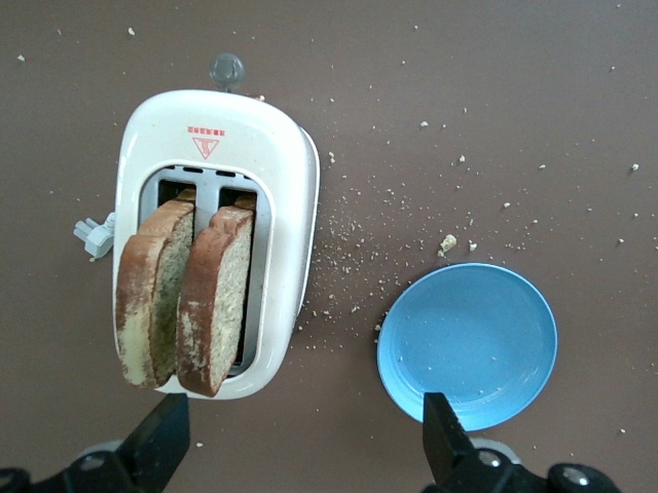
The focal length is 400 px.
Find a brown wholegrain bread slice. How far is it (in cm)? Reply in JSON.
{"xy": [154, 256], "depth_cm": 21.1}
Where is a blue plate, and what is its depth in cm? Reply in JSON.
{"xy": [469, 334], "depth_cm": 45.0}
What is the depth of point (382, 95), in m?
0.41
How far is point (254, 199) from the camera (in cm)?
28.2
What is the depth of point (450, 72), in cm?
40.2
